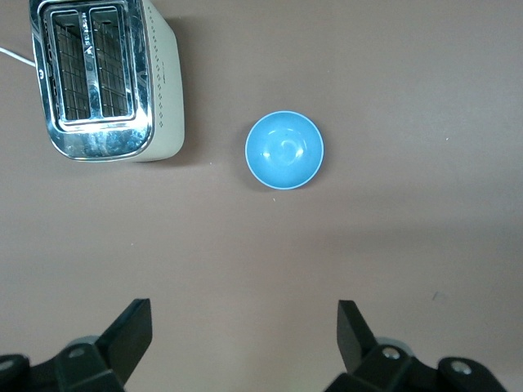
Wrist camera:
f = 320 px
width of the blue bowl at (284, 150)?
13.8 centimeters
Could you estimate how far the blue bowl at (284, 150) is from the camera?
58.0 centimeters
